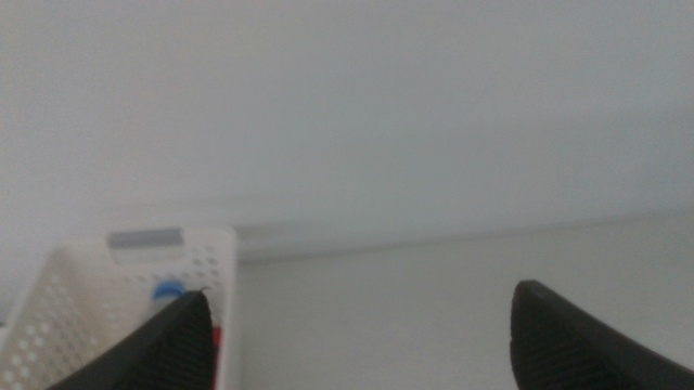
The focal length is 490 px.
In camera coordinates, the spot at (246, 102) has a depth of 52.6 cm.
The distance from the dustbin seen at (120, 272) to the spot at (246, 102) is 22.0 cm.
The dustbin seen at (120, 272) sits 50.8 cm from the camera.
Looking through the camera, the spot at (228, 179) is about 58.2 cm away.
